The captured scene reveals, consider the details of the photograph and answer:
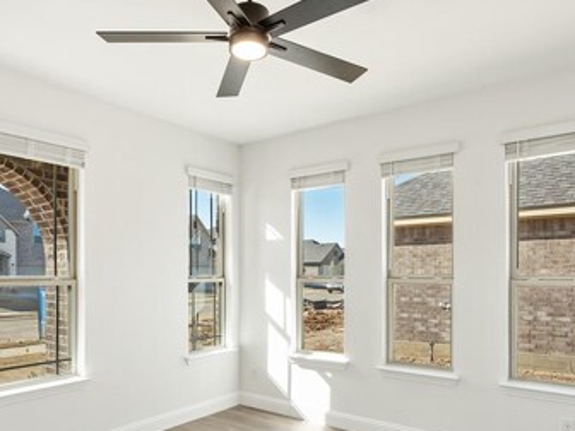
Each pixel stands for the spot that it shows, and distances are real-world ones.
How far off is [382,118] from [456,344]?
1.93 m

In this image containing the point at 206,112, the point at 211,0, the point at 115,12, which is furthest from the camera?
the point at 206,112

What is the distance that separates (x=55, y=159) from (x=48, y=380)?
1580 mm

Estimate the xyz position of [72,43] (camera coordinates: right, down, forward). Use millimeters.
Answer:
(-1271, -998, 3010)

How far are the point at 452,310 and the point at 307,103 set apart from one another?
197 cm

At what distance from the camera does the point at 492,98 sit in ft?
12.2

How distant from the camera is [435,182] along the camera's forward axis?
402 centimetres

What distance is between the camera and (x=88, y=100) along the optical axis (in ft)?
12.5

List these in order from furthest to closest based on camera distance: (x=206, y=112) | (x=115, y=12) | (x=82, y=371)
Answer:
(x=206, y=112)
(x=82, y=371)
(x=115, y=12)

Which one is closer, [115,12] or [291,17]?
[291,17]

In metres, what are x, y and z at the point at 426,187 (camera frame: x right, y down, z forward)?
(1.12, -0.21, 4.06)

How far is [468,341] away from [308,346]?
152 centimetres

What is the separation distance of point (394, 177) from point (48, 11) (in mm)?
2736

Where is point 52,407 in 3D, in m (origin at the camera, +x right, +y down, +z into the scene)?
(-1.67, 1.37, 3.33)

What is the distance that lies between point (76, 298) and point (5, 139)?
3.93 ft

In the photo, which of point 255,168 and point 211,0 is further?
point 255,168

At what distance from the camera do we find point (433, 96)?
3.93 meters

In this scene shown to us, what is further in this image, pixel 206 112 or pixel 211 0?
pixel 206 112

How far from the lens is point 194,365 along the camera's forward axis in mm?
4473

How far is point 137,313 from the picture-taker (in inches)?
157

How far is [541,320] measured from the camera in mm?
3429

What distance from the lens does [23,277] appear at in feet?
11.0

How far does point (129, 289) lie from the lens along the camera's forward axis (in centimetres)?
395
